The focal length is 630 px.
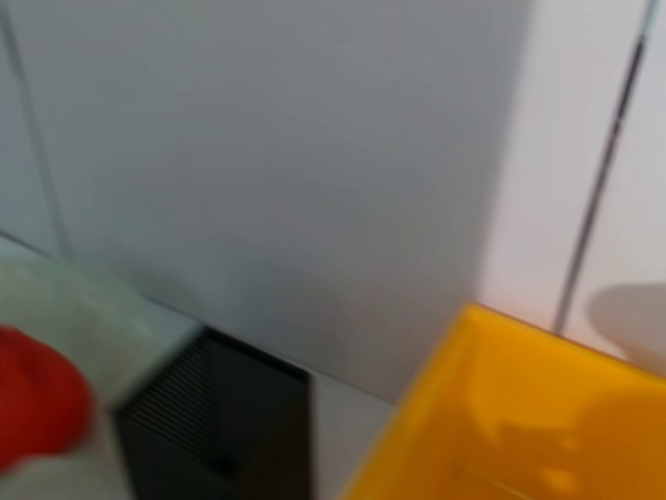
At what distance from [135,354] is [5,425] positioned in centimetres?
9.1

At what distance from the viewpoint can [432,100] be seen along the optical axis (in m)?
0.32

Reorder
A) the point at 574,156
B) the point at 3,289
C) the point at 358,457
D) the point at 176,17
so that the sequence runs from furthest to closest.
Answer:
the point at 3,289 > the point at 358,457 > the point at 176,17 > the point at 574,156

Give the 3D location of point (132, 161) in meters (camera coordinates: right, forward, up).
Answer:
(-0.149, 0.455, 0.064)

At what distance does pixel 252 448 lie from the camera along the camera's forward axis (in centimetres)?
36.4

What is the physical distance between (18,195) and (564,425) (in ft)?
1.56

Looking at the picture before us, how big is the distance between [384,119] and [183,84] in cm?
13.8

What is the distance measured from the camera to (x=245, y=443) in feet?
1.20

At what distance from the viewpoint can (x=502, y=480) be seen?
0.40m

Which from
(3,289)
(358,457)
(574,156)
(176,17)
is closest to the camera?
(574,156)

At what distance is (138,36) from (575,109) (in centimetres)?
26.3

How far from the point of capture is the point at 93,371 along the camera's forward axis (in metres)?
0.45

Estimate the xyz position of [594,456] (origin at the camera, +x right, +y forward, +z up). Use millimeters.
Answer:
(140, 351, -113)

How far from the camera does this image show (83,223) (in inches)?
20.69

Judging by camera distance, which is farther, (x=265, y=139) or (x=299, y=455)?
(x=265, y=139)

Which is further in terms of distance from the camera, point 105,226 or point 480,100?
point 105,226

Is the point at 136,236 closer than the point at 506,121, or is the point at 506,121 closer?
the point at 506,121

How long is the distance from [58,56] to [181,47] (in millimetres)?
115

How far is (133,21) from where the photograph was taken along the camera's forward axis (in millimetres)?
389

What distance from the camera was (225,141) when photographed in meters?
0.40

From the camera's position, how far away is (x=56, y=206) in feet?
1.75

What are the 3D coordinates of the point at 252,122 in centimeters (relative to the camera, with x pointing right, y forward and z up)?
(-5.3, 38.3, 7.8)

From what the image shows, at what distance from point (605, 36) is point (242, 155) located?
220 mm
